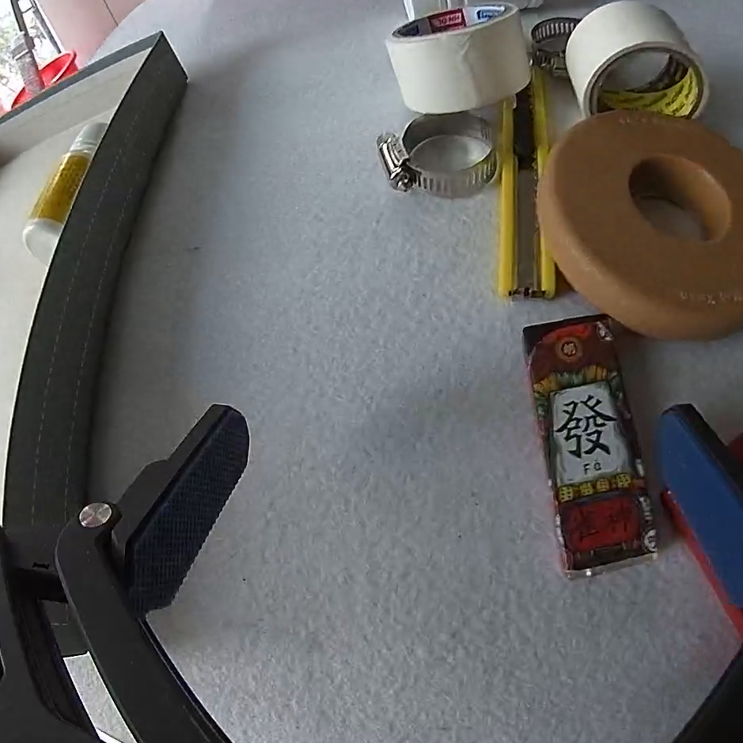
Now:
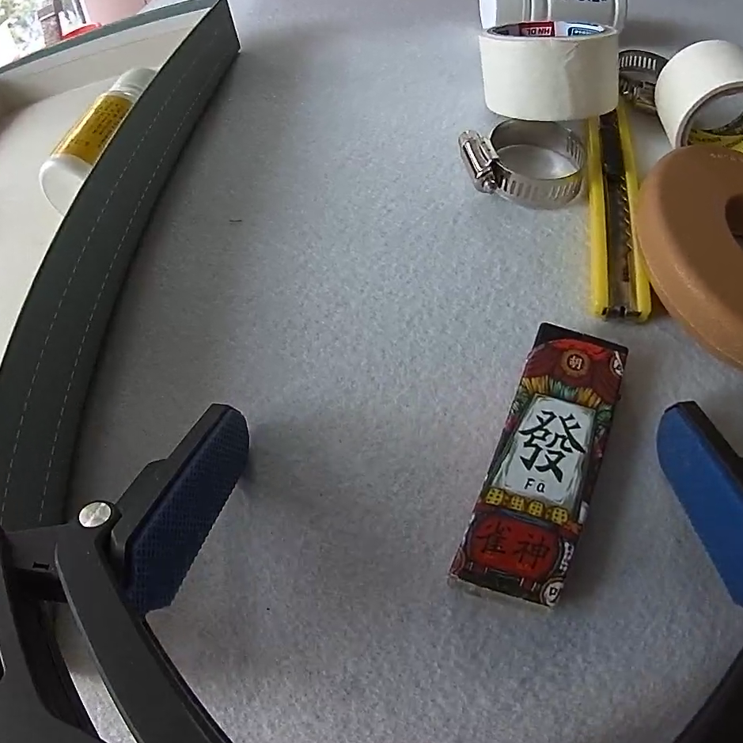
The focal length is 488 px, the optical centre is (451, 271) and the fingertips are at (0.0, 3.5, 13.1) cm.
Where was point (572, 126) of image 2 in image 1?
[482, 112]
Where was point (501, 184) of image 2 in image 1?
[414, 181]
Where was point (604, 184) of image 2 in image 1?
[515, 165]
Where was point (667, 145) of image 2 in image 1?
[578, 116]
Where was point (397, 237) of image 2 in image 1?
[327, 245]
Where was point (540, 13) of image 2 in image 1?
out of view
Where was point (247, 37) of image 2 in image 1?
[192, 66]
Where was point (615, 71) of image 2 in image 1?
[522, 49]
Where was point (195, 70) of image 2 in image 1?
[144, 114]
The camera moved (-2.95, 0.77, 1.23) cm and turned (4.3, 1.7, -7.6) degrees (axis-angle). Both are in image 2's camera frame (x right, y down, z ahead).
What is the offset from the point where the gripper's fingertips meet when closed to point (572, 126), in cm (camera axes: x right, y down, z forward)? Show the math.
Match in image 1: (482, 112)
Lens distortion: small
With the camera's turn undone = (482, 112) rotated by (-4.3, -1.7, 7.6) degrees = (485, 156)
Disparity in x = 485 - 572 = -87 px
Pixels from centre = 485 - 451 = 34 px
Depth = (focal length * move right - pixels from centre * move ahead) / disparity = (488 * (-2.95) - 34 * 1.23) / (-87) = (-1439.6 - 41.82) / (-87) = -1481.42 / (-87) = 17.0 cm
Right of the camera ~ 4.5 cm
Down from the camera ~ -5.3 cm
From the fingertips = (right, down, depth) - fingertips = (4.5, -5.3, 17.0) - (0.0, 3.5, 13.1) = (4.5, -8.8, 3.9) cm
Between the fingers? no
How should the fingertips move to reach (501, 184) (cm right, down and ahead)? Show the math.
Match in image 1: (414, 181)
Lens distortion: small
With the camera's turn undone = (414, 181) rotated by (-4.3, -1.7, 7.6) degrees = (410, 213)
Disparity in x = 410 - 501 = -91 px
Pixels from centre = 410 - 451 = -41 px
Depth = (focal length * move right - pixels from centre * move ahead) / disparity = (488 * (-2.95) - (-41) * 1.23) / (-91) = (-1439.6 - (-50.43)) / (-91) = -1389.17 / (-91) = 15.3 cm
Right of the camera = (x - centre x) * depth / focal length = (501 - 451) * 15.3 / 488 = 1.6 cm
Down from the camera = (y - centre y) * depth / focal length = (184 - 271) * 15.3 / 488 = -2.7 cm
From the fingertips = (right, down, depth) - fingertips = (1.6, -2.7, 15.3) - (0.0, 3.5, 13.1) = (1.6, -6.2, 2.2) cm
Between the fingers? no
